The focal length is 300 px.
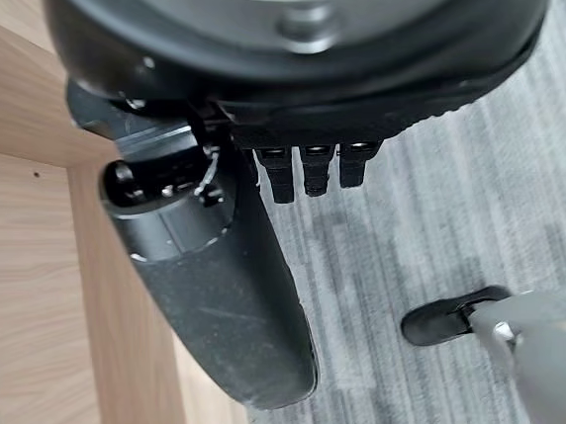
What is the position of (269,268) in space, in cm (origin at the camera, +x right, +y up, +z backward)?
(-0.3, -1.4, -7.5)

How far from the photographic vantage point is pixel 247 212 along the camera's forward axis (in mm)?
69

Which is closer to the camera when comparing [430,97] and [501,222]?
[430,97]

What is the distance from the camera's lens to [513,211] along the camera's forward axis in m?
0.519

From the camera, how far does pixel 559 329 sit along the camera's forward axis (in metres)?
0.256

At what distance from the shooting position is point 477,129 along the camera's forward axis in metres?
0.550

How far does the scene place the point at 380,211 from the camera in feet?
1.895

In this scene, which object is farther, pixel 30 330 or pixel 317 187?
pixel 30 330

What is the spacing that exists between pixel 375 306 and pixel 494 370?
215 mm

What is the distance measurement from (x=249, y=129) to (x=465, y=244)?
57.7cm

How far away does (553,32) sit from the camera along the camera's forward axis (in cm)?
53.4

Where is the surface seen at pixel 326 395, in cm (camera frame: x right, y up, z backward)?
(8.5, -36.5, -57.9)

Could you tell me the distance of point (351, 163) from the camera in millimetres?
124

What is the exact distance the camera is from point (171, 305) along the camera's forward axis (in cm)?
7.0

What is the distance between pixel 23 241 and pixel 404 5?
590 millimetres

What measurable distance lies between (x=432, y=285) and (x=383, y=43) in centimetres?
57.7

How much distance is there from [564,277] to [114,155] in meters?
0.795

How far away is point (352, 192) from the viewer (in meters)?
0.596

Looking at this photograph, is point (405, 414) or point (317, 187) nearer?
point (317, 187)

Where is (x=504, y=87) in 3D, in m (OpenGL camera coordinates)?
(0.395, 0.222, -0.548)

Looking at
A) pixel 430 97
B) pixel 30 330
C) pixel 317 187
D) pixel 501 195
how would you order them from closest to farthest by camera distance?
pixel 430 97 → pixel 317 187 → pixel 30 330 → pixel 501 195

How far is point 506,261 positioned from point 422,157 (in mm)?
230

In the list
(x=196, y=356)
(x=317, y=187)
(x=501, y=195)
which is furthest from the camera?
(x=501, y=195)
